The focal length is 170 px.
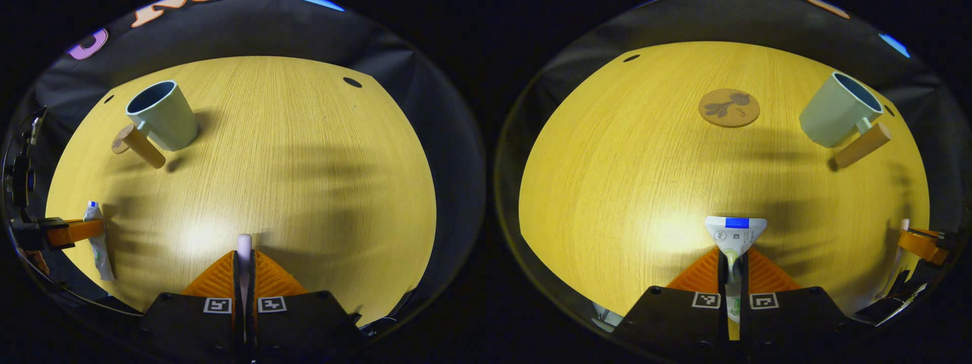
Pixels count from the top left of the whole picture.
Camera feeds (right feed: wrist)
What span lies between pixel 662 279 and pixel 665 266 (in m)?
0.017

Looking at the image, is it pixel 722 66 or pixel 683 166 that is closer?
pixel 683 166

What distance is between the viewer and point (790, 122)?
20.7 cm

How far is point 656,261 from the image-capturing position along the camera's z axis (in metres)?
0.136

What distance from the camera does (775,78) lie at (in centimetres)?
24.2

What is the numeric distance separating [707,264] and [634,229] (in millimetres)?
92

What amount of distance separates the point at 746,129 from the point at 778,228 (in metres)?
0.139

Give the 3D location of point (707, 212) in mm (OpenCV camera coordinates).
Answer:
(-21, 34, 156)

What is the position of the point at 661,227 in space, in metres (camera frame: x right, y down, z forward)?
(-0.068, 0.052, 0.147)

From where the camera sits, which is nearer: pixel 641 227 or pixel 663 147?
pixel 641 227

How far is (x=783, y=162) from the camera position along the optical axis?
183 mm

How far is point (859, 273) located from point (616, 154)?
1.252 ft

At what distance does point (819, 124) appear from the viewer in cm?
17.1

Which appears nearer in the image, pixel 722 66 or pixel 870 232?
pixel 870 232

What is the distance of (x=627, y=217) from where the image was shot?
0.146 meters

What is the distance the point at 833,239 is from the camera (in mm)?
155

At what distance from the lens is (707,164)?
17.3 centimetres

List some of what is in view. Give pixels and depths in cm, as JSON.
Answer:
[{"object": "white toothpaste tube", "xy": [736, 235], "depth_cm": 12.3}, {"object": "wooden tabletop", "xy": [624, 167], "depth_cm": 16.3}, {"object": "pale green cup", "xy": [837, 111], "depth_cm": 13.5}, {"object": "wooden handle", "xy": [863, 145], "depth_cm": 11.8}, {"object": "round brown coaster", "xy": [729, 107], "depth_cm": 20.0}]
